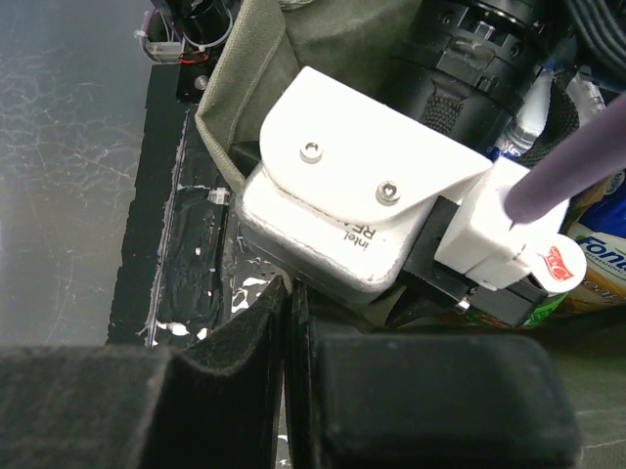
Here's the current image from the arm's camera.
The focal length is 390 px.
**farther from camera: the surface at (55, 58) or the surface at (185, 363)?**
the surface at (55, 58)

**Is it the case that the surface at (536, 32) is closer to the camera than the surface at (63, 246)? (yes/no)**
yes

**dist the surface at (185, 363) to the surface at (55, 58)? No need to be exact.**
66 centimetres

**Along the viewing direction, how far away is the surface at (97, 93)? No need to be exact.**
51 centimetres

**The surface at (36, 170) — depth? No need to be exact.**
50 centimetres

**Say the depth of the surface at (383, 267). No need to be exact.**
9 centimetres

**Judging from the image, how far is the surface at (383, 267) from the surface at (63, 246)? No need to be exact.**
50 centimetres

